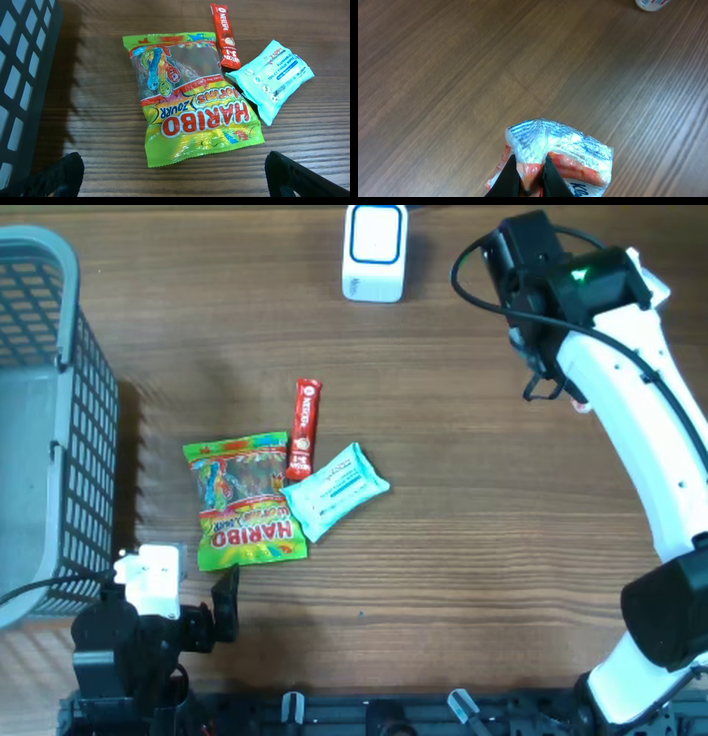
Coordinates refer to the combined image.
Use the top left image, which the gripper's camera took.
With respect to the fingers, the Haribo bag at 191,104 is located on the right.
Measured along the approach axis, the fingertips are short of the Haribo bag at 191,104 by 10.6 cm.
